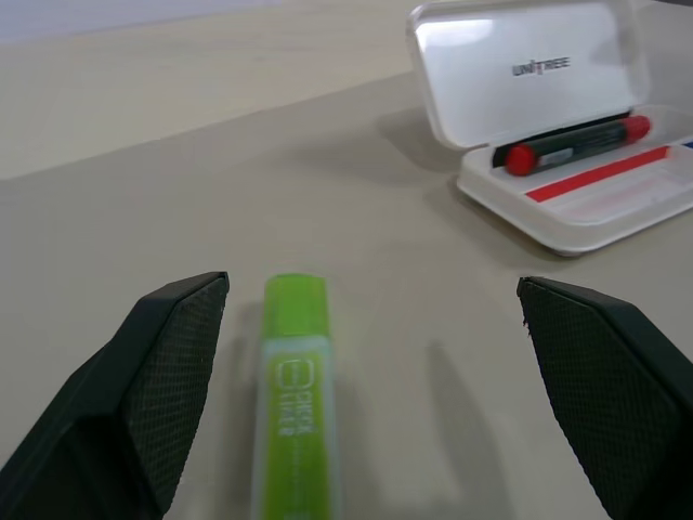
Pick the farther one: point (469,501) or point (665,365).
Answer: point (469,501)
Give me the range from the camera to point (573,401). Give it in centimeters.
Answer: 8.0 centimeters
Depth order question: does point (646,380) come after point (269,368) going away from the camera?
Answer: nope
